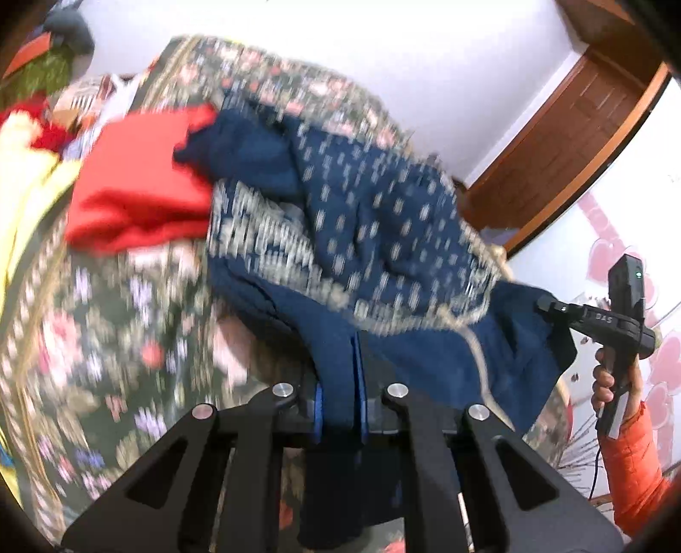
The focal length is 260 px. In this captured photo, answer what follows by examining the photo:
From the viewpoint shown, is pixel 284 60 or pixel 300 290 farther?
pixel 284 60

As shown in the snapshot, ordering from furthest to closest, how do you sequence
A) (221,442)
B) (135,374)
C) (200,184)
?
(200,184) → (135,374) → (221,442)

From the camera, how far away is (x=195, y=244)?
242 millimetres

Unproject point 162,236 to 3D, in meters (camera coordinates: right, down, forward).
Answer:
(-0.177, -0.039, 0.216)

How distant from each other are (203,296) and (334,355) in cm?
18.7

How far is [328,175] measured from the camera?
283mm

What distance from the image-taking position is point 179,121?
0.26m

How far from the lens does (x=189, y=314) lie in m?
0.21

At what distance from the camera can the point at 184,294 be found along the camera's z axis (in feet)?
0.70

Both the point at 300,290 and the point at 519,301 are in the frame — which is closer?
the point at 300,290

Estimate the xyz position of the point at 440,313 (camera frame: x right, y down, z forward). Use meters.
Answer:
(0.104, 0.039, 0.257)

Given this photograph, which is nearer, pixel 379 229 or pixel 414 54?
pixel 379 229

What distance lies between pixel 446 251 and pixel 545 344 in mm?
181

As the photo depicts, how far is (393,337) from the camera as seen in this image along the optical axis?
0.717ft

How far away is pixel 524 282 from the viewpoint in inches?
43.63

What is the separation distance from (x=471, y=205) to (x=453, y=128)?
720mm

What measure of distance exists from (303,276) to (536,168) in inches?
83.44

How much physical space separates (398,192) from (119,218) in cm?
29.4

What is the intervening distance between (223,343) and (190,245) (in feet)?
0.39

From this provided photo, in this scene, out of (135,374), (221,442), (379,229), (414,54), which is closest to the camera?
(221,442)

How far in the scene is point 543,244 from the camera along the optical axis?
1.01 metres

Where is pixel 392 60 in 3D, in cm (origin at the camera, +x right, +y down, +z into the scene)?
(30.0, -124.3, 110.9)

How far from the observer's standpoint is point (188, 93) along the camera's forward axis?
1.128 feet
